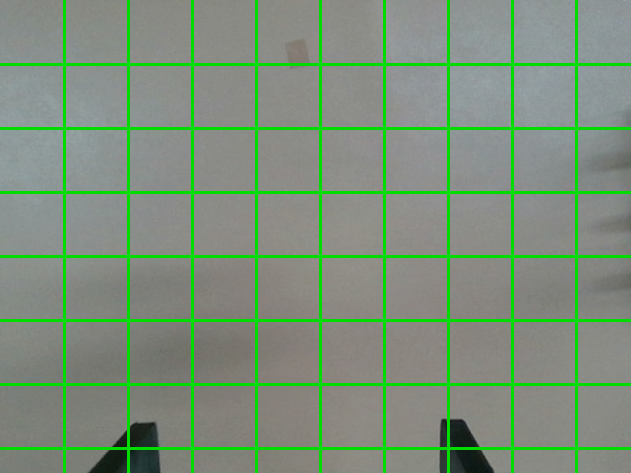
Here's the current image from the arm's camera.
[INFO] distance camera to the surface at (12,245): 605mm
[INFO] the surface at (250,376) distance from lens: 621mm
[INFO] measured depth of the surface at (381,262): 595mm
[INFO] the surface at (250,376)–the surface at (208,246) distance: 178mm
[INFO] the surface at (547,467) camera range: 628mm
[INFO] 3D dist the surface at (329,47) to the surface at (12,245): 460mm
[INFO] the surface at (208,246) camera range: 598mm
